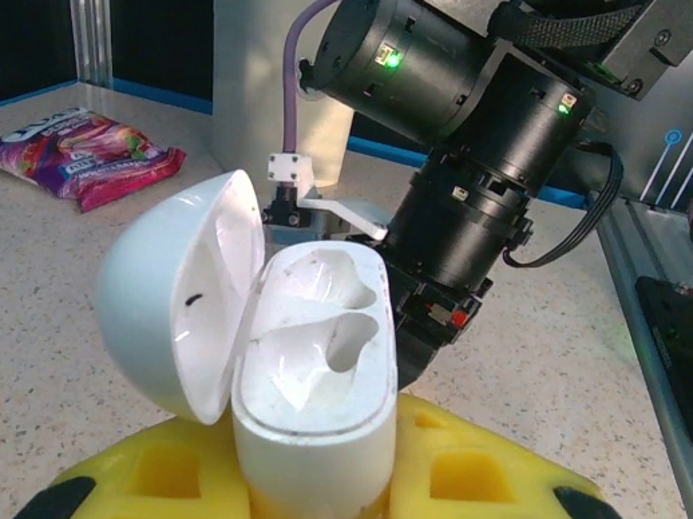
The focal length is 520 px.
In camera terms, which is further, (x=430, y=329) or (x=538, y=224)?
(x=538, y=224)

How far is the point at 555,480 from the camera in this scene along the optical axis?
0.065 metres

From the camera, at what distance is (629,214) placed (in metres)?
0.628

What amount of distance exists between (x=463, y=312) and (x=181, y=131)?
0.491 metres

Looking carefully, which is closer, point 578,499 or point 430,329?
point 578,499

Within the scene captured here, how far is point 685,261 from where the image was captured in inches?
21.70

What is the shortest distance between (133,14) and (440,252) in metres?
0.685

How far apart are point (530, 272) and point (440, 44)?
1.037ft

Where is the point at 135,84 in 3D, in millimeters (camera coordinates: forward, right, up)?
(776, -326, 270)

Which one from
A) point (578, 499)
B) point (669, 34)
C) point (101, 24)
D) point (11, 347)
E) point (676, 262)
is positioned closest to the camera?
point (578, 499)

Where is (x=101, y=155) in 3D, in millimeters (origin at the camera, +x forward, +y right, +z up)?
(458, -224, 95)

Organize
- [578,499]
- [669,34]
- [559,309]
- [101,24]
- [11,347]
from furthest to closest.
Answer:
[101,24]
[559,309]
[11,347]
[669,34]
[578,499]

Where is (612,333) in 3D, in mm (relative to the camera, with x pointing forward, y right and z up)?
(425, 209, -58)

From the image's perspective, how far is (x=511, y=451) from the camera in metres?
0.070

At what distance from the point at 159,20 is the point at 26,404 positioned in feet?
2.031

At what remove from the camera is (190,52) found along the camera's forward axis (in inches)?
28.76

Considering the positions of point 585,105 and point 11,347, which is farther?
point 11,347

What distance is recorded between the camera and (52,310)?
0.334m

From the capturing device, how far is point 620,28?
202mm

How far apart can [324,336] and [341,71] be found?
160 millimetres

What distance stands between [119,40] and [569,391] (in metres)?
0.751

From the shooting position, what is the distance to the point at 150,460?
0.067 meters

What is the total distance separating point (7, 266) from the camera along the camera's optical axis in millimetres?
360
